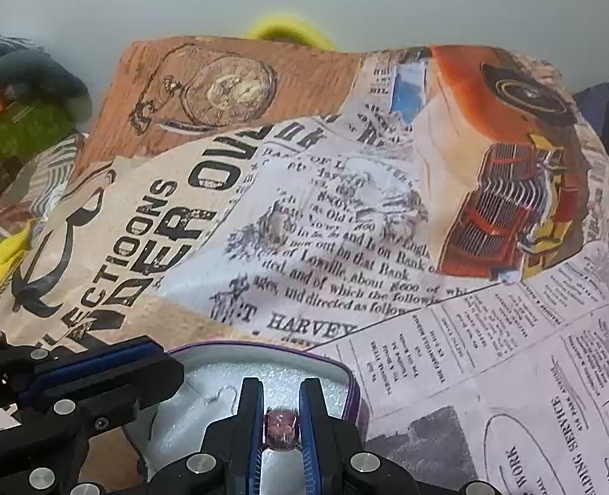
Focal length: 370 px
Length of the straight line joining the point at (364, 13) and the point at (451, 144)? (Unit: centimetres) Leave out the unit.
94.8
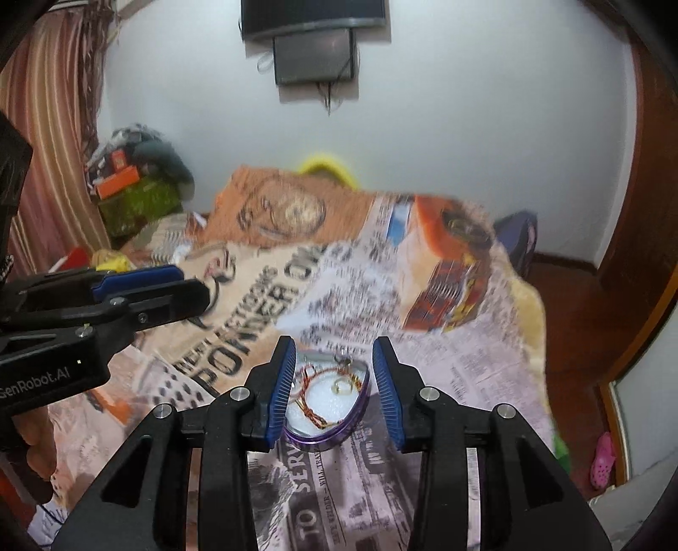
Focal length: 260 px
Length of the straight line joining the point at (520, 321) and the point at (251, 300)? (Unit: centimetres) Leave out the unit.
42.6
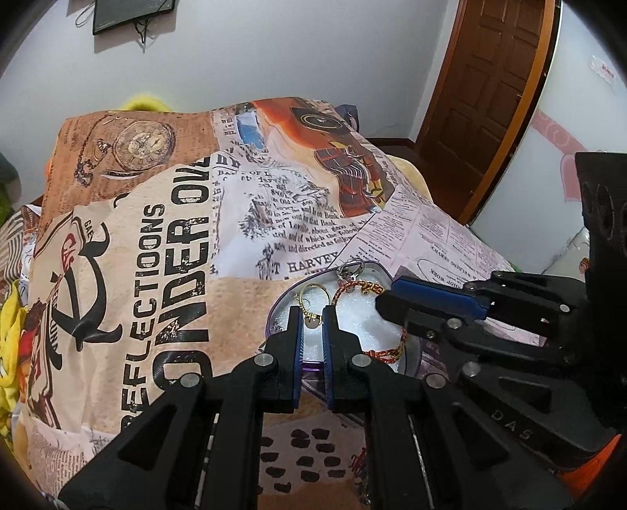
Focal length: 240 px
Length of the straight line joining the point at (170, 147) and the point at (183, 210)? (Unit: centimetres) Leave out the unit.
24.8
